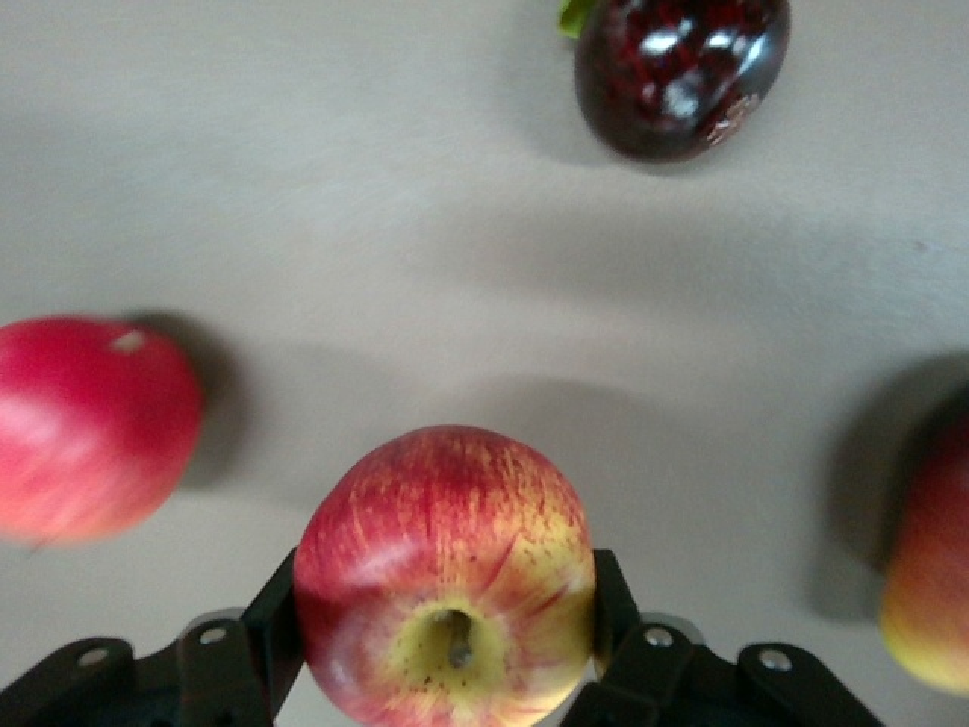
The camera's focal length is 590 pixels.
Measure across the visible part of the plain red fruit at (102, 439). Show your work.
True size ≈ 7.3 cm
Edge pixels: (102, 320), (102, 536)
Size in the image = 536 - 320 = 216 px
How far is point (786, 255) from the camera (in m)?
0.217
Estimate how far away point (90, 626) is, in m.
0.275
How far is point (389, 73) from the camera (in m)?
0.210
